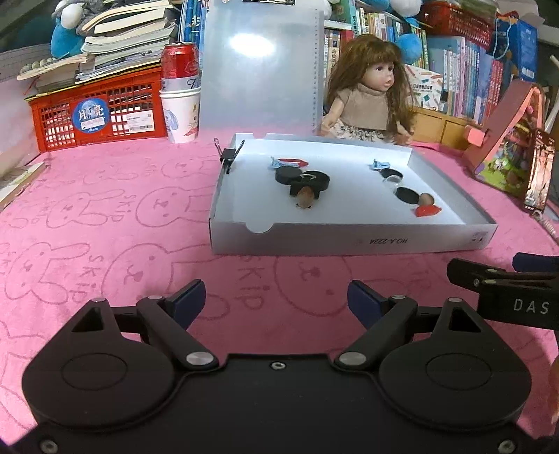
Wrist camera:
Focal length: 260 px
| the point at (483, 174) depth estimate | 40cm |
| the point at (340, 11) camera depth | 44cm |
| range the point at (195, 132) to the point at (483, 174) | 57cm |
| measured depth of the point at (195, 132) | 44cm |
